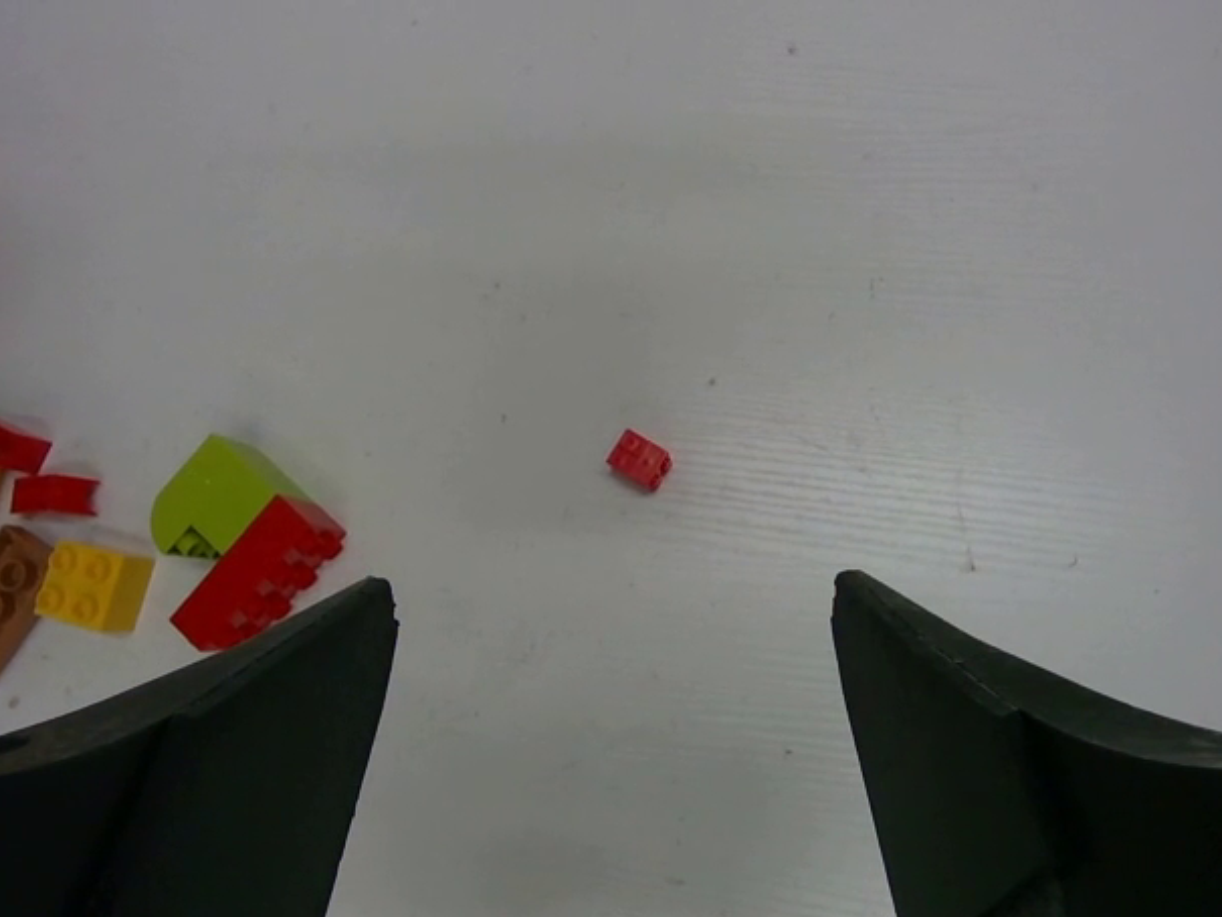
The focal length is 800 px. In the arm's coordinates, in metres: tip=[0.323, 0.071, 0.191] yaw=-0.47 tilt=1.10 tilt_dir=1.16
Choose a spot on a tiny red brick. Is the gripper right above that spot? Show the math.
Tiny red brick: pixel (639, 459)
Spot straight below the gripper: (675, 633)
Error right in the picture: about -0.012 m
Error up in the picture: about 0.066 m
Picture right, in the arm's axes = (cos(yaw), sin(yaw)) = (cos(-0.47), sin(-0.47)) = (0.892, -0.453)
Picture up, in the arm's axes = (-sin(yaw), cos(yaw)) = (0.453, 0.892)
Move = error right * picture right + error up * picture up = -0.012 * (0.892, -0.453) + 0.066 * (0.453, 0.892) = (0.019, 0.064) m
New position = tip + move = (0.323, 0.071) + (0.019, 0.064) = (0.342, 0.135) m
Distance to move = sqrt(0.019^2 + 0.064^2) = 0.067 m
Lined up (within 0.02 m)? 0.067 >= 0.02, so no
